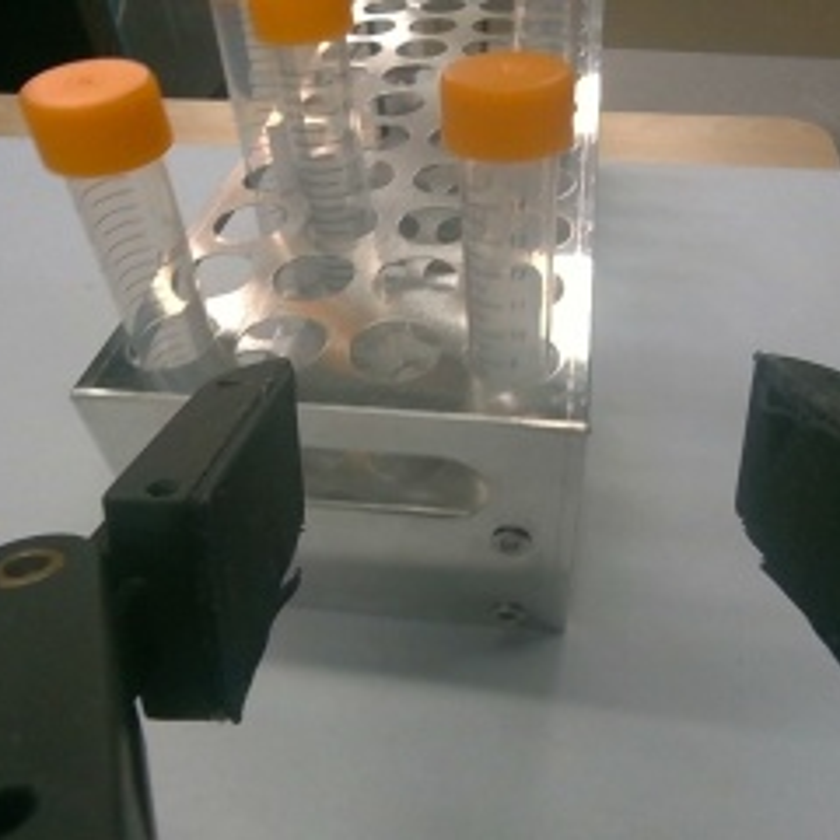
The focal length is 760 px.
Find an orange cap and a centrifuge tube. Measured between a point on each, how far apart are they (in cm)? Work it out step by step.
Orange cap: at (89, 103), depth ≈ 11.3 cm
Centrifuge tube: at (509, 89), depth ≈ 10.9 cm
Difference in the image plane ≈ 6.3 cm
Depth difference = 11.3 - 10.9 = 0.4 cm
Distance = √(difference in the image plane² + depth difference²) = √(6.3² + 0.4²) = 6.3 cm
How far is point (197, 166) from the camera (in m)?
0.369
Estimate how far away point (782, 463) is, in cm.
9.1
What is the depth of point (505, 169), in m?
0.119
